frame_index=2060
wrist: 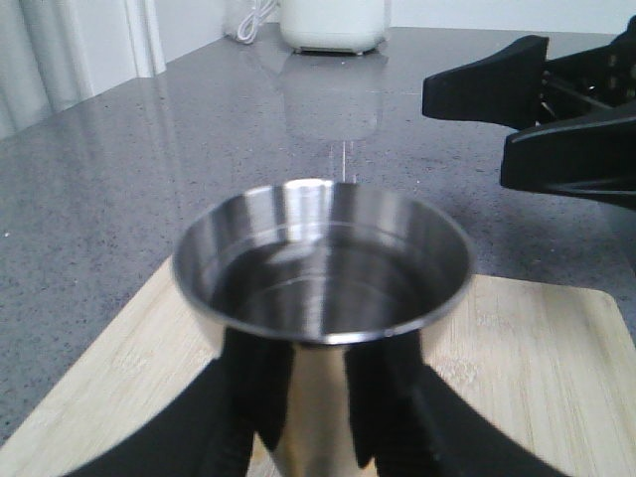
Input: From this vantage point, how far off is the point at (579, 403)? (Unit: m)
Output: 0.229 metres
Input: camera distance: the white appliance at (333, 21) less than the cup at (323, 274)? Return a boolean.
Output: False
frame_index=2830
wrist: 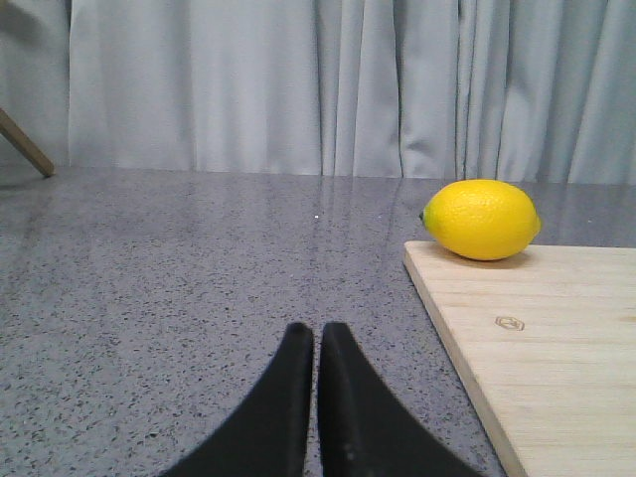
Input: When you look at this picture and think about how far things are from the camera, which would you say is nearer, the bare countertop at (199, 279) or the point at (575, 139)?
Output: The bare countertop at (199, 279)
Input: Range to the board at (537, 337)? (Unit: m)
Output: 0.293 metres
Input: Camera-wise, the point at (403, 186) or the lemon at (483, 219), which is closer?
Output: The lemon at (483, 219)
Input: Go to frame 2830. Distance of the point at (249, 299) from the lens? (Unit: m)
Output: 0.358 metres
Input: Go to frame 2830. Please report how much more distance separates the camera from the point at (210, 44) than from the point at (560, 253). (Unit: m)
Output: 0.253 metres
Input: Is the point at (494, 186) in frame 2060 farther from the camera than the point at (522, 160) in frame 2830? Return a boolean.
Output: False
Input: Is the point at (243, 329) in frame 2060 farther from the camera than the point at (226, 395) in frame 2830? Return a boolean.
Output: False
